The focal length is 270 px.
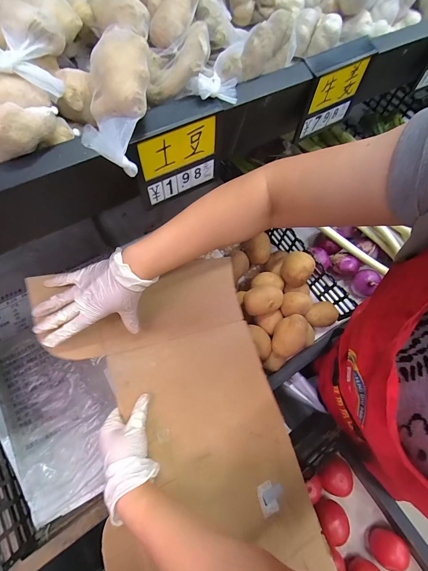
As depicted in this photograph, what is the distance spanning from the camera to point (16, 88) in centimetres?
23.7

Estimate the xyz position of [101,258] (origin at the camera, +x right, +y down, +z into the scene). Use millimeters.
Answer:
(-307, -75, 722)

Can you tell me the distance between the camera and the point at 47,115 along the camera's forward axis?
238 millimetres

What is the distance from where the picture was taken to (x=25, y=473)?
523mm

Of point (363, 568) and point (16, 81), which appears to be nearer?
point (16, 81)

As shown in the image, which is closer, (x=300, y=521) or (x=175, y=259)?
(x=175, y=259)

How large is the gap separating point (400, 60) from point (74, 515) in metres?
0.994

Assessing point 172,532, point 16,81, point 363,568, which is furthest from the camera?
point 363,568

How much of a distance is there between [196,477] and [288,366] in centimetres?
29.9

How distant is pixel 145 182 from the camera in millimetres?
318

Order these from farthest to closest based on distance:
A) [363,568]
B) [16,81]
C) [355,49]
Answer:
[363,568] > [355,49] > [16,81]

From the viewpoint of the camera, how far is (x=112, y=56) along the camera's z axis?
0.805 ft

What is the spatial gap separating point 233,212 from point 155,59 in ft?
0.606

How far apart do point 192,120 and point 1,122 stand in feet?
0.562

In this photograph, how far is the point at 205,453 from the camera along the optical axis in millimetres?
421

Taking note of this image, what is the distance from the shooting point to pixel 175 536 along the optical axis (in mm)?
277

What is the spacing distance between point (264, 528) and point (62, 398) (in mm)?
474

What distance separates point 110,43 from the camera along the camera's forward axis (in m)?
0.250

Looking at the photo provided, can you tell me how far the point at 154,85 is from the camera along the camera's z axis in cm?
29.2

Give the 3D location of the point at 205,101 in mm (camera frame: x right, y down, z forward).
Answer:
(-9, -201, 290)

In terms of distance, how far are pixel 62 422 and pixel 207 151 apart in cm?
61.5

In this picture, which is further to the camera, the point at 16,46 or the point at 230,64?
the point at 230,64

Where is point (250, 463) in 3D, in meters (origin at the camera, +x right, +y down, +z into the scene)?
(0.062, 0.300, 0.447)
